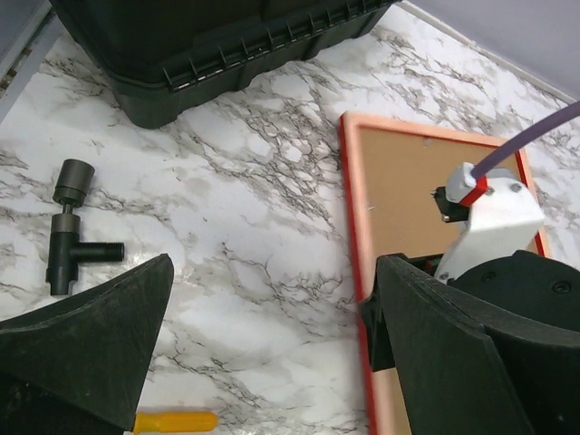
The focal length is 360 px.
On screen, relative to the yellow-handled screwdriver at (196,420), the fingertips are higher.
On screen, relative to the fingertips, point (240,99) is higher.
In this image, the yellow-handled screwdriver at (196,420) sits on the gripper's left.
